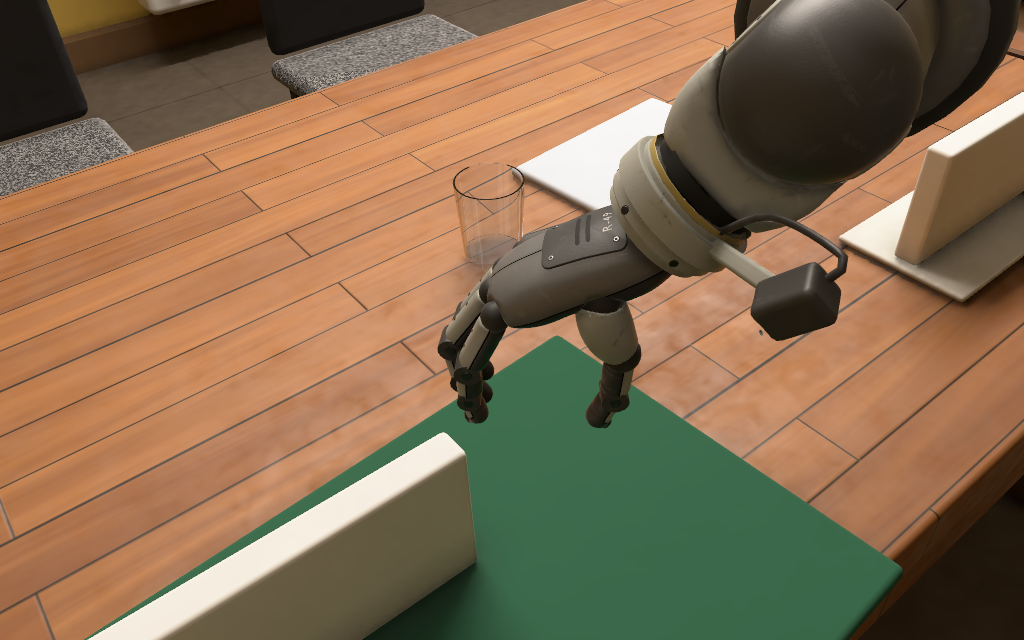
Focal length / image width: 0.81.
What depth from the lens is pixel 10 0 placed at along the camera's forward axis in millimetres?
1611

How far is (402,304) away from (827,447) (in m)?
0.415

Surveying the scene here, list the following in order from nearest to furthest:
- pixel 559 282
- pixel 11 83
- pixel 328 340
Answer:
pixel 559 282 < pixel 328 340 < pixel 11 83

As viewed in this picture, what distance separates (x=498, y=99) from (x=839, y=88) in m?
0.930

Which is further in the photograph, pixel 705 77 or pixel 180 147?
pixel 180 147

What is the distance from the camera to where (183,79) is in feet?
10.181

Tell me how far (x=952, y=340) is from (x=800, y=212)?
523mm

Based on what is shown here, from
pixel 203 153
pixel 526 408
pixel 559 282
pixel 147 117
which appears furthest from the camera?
pixel 147 117

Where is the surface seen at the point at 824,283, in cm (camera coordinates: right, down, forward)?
(10.7, -1.2, 28.7)

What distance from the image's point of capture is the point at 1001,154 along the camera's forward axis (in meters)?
0.830

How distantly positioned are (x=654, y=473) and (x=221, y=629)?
327 millimetres

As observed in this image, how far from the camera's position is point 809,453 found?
0.675 m

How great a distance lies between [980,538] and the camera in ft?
4.877

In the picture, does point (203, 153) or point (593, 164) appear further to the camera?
point (203, 153)

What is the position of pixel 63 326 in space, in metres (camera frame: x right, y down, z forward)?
(-0.444, 0.006, 0.832)

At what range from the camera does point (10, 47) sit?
1.650 m

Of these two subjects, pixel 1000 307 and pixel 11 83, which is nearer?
pixel 1000 307

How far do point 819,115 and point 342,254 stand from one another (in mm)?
680

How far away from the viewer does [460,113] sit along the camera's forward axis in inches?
45.34

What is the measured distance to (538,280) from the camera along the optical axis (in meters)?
0.372

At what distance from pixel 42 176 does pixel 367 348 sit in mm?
1177

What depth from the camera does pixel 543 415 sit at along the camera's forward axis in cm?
68.7

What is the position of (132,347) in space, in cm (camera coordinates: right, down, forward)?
(-36.3, 2.6, 80.4)
